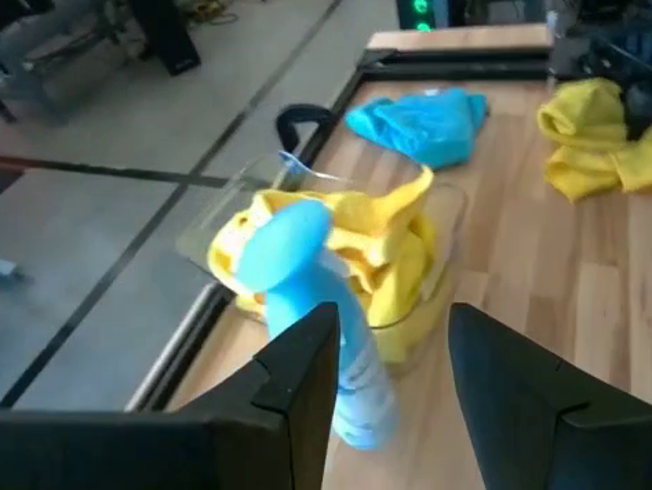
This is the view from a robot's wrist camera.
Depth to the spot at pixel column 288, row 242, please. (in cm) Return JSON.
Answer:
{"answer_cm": 22}
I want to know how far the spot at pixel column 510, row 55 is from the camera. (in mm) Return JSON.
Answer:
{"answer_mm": 703}
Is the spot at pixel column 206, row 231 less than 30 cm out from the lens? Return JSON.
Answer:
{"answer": false}
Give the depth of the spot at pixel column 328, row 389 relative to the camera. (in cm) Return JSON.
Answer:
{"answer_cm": 9}
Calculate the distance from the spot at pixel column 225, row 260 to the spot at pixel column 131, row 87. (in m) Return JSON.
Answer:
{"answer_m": 3.49}
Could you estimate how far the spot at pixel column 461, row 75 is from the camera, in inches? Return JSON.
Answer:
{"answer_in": 28}
